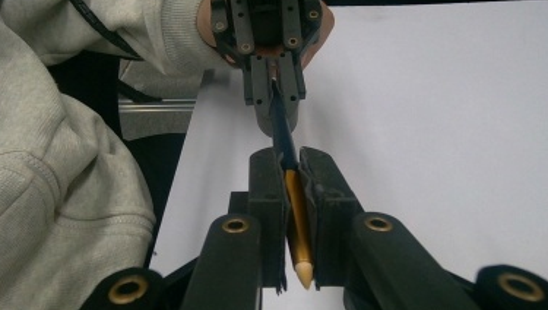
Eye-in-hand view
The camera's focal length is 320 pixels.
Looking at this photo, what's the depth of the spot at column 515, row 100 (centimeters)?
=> About 32.7 centimeters.
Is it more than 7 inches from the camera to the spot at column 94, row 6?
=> Yes.
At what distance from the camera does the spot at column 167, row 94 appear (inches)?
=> About 58.1 inches.
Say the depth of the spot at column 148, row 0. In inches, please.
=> About 11.3 inches.
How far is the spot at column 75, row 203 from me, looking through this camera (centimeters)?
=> About 26.4 centimeters.
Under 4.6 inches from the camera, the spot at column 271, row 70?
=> No.
